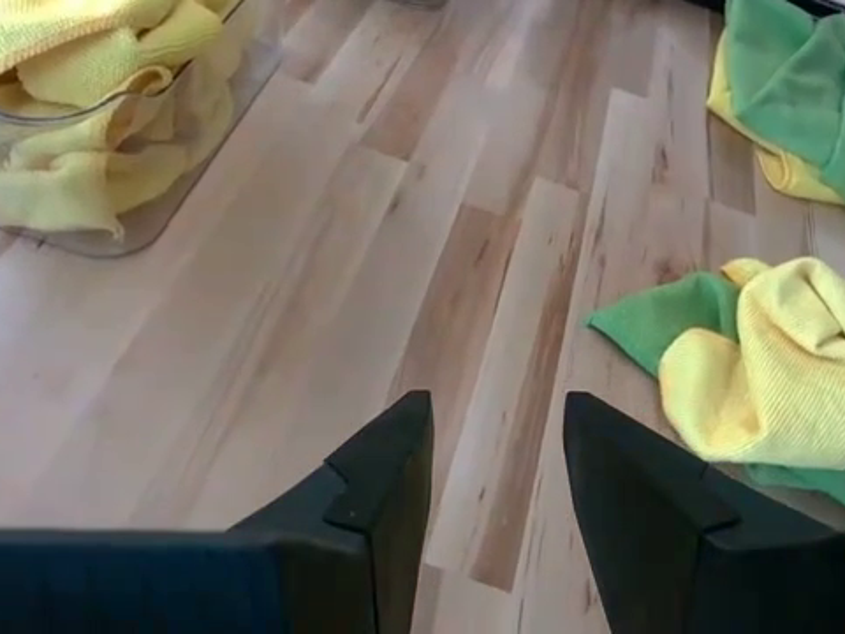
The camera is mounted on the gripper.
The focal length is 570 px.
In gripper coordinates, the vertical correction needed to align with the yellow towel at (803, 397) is 8.0cm down.
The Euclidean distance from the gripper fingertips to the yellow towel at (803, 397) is 24.9cm.
